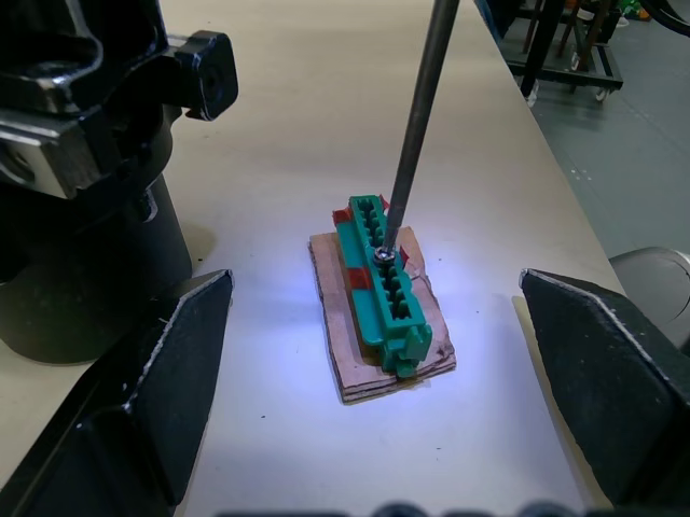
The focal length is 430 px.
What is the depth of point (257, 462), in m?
0.08
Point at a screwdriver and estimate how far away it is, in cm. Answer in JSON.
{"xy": [423, 102], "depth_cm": 6.9}
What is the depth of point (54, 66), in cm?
5.2
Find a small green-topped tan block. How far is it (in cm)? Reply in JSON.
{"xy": [391, 320], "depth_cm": 8.4}
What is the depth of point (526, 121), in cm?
17.8
